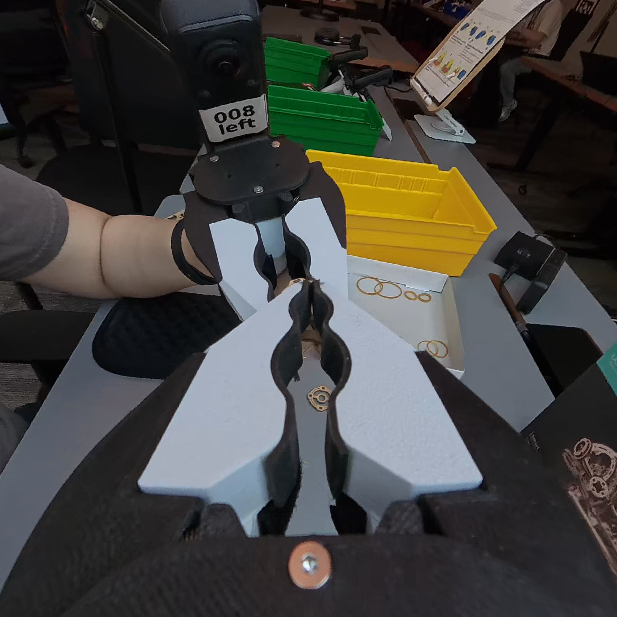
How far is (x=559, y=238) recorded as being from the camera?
7.574 feet

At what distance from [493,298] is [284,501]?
45.1 cm

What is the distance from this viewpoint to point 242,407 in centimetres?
8.0

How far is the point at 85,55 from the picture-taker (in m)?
1.19

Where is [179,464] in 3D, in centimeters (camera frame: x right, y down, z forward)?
(-2.4, 3.0, 6.8)

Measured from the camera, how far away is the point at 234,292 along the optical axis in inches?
7.25

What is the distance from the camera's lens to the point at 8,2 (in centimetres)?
178.3

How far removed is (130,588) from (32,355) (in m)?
0.61

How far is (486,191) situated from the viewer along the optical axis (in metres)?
0.89

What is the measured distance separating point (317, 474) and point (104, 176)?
4.068 feet

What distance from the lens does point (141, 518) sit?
0.195 feet

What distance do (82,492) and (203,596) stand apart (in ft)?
0.10

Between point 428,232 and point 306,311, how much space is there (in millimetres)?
452

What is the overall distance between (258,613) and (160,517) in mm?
23

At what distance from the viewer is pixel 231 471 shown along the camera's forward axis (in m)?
0.07

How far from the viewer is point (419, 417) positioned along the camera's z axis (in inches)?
3.00

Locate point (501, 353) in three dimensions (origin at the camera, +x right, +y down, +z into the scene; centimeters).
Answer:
(26.7, 6.3, 48.4)

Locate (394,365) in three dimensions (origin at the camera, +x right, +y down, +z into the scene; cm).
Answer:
(2.2, 1.5, 9.0)
